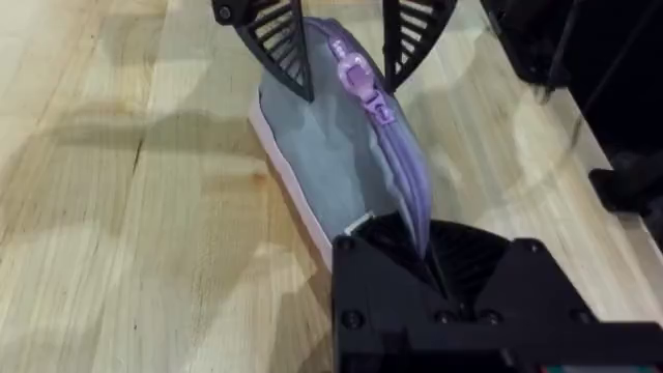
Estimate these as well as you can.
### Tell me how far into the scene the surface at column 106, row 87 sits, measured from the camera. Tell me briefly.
Looks like 0.291m.

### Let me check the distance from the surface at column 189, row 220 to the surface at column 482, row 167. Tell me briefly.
Somewhere around 0.257m.

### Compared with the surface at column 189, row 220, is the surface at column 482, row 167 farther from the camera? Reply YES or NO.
YES

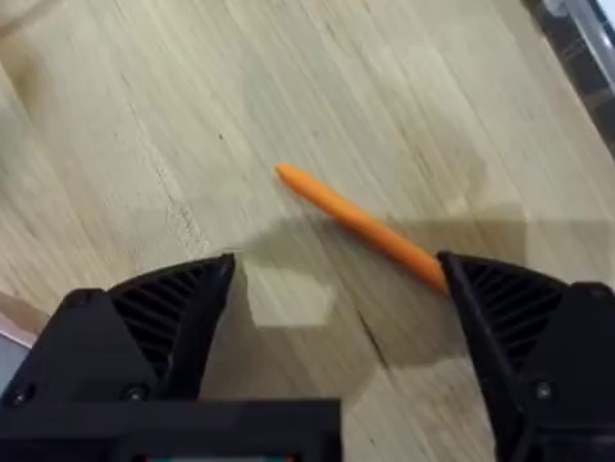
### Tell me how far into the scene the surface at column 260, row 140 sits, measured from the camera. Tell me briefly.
Looks like 0.220m.

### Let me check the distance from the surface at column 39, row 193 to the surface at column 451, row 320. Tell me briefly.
Somewhere around 0.202m.

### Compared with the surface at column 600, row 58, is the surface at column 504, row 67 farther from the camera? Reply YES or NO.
YES

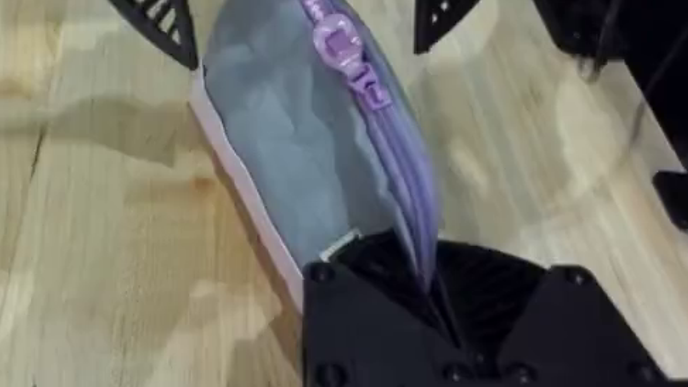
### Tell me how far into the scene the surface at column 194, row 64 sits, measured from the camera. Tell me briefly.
Looks like 0.211m.

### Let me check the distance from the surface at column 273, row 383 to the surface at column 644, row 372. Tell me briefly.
Somewhere around 0.158m.

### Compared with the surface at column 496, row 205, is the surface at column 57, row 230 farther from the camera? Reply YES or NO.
NO

